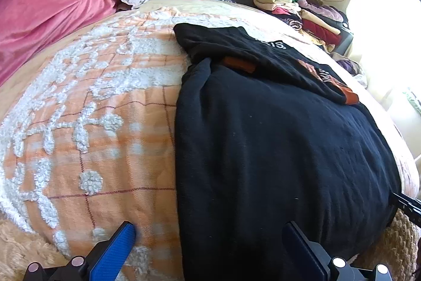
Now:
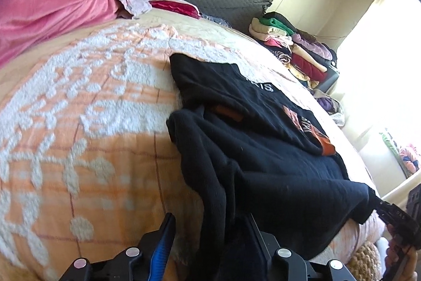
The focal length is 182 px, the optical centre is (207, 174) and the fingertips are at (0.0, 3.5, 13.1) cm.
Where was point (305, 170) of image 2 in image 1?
[329, 115]
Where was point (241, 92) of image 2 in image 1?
[251, 47]
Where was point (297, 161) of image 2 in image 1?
[319, 106]
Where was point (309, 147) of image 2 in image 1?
[330, 94]
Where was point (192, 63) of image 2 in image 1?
[196, 29]
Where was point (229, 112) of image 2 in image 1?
[240, 62]
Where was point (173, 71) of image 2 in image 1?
[179, 39]
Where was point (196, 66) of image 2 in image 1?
[201, 31]
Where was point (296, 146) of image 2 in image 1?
[317, 93]
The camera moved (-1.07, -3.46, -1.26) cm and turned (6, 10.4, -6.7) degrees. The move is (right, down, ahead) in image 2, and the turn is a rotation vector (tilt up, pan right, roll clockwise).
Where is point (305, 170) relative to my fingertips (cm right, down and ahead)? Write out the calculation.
Match in image 1: (329, 115)
Lens distortion: too large to triangulate
Depth by eye ≈ 24.2 cm
Right of the camera ≈ 14.6 cm
Down from the camera ≈ -0.6 cm
Offset = (right, down, depth) − fingertips = (14.6, -0.6, 24.2) − (0.0, 3.5, 13.1) = (14.6, -4.1, 11.1) cm
Is that point where the fingertips would close? no
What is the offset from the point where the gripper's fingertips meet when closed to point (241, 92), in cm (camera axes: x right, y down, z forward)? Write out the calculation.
Match in image 1: (251, 47)
Lens distortion: too large to triangulate
Depth by eye ≈ 27.8 cm
Right of the camera ≈ 5.7 cm
Down from the camera ≈ -13.5 cm
Offset = (right, down, depth) − fingertips = (5.7, -13.5, 27.8) − (0.0, 3.5, 13.1) = (5.7, -17.0, 14.7) cm
Is that point where the fingertips would close? no
